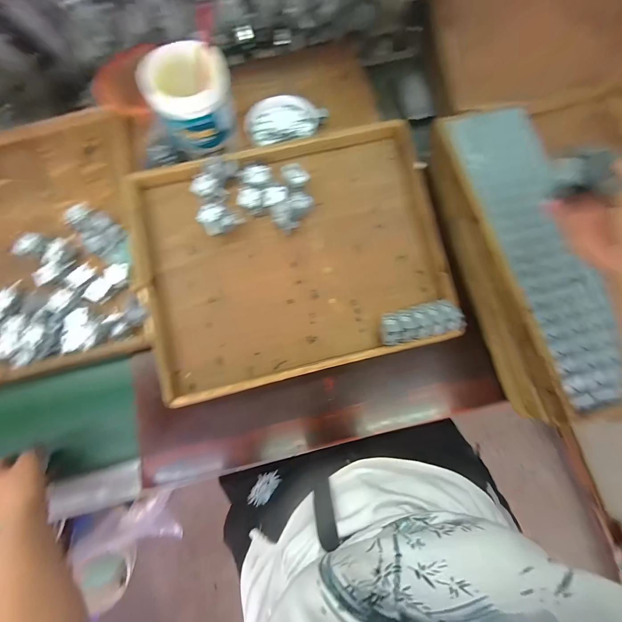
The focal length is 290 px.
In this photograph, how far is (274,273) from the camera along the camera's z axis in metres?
0.507

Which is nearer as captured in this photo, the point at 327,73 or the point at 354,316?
the point at 354,316

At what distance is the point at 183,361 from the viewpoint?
0.492m

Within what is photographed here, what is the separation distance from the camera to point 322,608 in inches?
8.23

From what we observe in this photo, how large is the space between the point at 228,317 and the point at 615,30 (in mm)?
986

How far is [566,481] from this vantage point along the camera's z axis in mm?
1042

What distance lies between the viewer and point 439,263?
506 mm

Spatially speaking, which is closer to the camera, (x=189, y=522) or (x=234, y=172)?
(x=234, y=172)

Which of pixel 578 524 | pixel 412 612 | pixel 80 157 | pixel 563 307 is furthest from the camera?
pixel 578 524

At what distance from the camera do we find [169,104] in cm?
45.1

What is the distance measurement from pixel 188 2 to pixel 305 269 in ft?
3.294

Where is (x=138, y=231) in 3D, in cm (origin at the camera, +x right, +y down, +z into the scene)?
(-29.3, -13.5, 49.6)

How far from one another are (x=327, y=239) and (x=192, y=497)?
118.0cm

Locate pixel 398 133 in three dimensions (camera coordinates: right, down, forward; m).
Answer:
(0.155, -0.314, 0.520)

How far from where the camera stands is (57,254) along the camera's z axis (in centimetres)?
50.4

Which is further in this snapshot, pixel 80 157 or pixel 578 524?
pixel 578 524

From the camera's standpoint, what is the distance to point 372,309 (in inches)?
20.11

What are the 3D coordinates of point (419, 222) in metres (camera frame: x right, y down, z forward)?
(0.189, -0.155, 0.514)

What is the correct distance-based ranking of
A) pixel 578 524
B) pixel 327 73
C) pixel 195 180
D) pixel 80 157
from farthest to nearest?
pixel 578 524 → pixel 327 73 → pixel 80 157 → pixel 195 180

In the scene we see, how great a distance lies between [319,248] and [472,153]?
11.70 inches

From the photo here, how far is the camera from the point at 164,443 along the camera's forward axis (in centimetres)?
46.7

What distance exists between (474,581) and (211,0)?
1401 mm

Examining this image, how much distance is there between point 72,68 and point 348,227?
106.1cm
